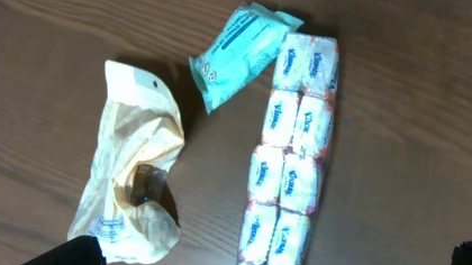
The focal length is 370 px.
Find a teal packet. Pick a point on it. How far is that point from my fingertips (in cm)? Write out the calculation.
Where the fingertips would meet: at (272, 258), depth ≈ 9.5 cm
Teal packet: at (243, 52), depth ≈ 37.0 cm
Forward = object depth - fingertip depth = 37.0 - 9.5 = 27.5 cm
Right of the fingertips ≈ -3.3 cm
Down from the fingertips ≈ -11.2 cm
Total distance = √(forward² + right² + down²) = √(27.5² + (-3.3)² + (-11.2)²) = 29.9 cm
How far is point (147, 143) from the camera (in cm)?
36.1
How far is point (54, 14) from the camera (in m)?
0.445
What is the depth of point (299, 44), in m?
0.335
